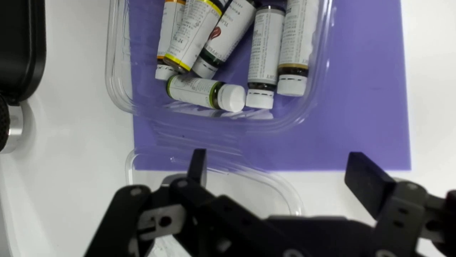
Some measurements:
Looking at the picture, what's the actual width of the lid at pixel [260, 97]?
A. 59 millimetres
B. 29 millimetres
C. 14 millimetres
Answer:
C. 14 millimetres
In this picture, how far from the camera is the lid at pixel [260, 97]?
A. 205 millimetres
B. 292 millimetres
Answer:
A. 205 millimetres
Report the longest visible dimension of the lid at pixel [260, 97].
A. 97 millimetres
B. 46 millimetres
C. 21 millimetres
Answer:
C. 21 millimetres
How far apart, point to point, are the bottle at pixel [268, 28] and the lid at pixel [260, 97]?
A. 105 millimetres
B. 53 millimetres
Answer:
B. 53 millimetres
